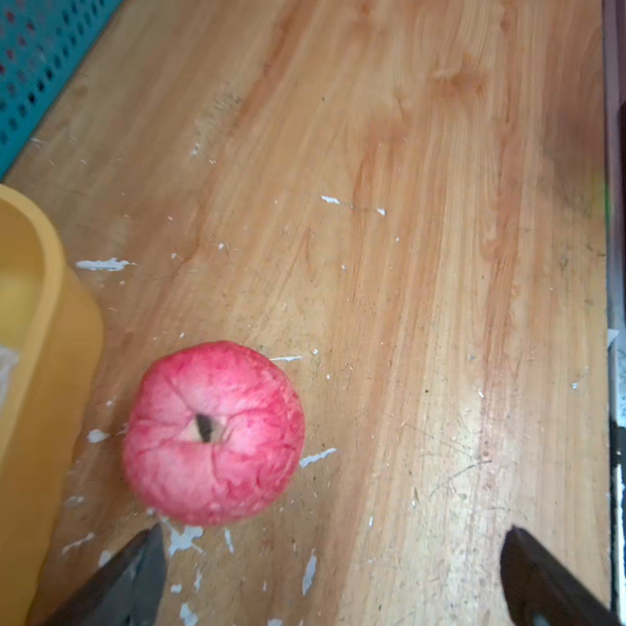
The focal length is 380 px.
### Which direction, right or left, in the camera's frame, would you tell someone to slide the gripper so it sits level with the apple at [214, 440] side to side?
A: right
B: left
B

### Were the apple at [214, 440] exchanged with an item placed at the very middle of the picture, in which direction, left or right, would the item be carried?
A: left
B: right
A

